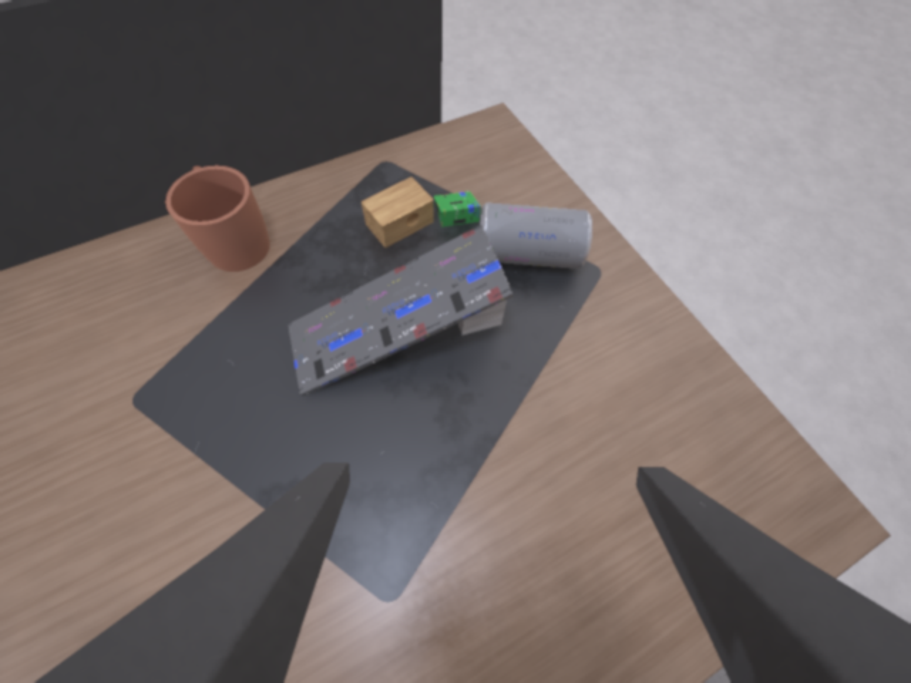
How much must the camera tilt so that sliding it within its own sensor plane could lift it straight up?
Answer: 62°
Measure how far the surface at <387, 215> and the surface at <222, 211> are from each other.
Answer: 20 cm
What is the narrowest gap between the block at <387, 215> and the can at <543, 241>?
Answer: 6 cm
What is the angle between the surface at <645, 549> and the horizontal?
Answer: 0°
